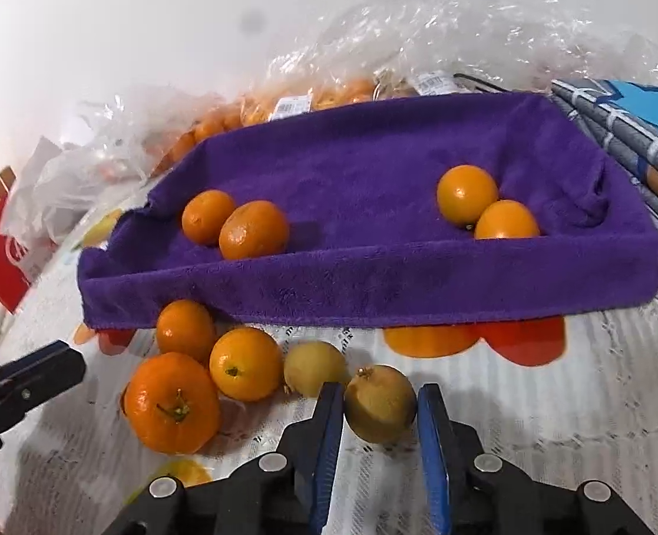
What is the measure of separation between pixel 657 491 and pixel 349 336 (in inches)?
5.84

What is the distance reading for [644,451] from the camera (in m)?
0.082

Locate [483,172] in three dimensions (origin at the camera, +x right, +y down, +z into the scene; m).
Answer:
(0.081, -0.052, 0.178)

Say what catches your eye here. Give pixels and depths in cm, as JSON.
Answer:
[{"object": "brownish-yellow fruit", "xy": [380, 402], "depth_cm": 10.3}, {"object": "purple towel", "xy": [374, 271], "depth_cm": 14.7}, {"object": "tablecloth", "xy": [639, 432], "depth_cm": 8.8}]

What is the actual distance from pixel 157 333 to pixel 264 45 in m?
0.423

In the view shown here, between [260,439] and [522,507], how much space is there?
0.110 metres

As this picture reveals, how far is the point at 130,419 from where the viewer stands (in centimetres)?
12.3

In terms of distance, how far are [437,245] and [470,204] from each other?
0.054 meters

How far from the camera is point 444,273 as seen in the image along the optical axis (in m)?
0.139

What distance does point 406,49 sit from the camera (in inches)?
13.80

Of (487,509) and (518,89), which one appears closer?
(487,509)

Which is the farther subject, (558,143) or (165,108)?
(165,108)

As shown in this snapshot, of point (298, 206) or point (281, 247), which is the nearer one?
point (281, 247)

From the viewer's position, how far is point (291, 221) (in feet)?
0.789

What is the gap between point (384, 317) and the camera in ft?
0.516

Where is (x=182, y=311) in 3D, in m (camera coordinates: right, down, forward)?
(-0.074, 0.020, 0.170)

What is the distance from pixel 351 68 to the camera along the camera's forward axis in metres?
0.378

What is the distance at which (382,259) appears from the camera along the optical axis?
14.3 cm
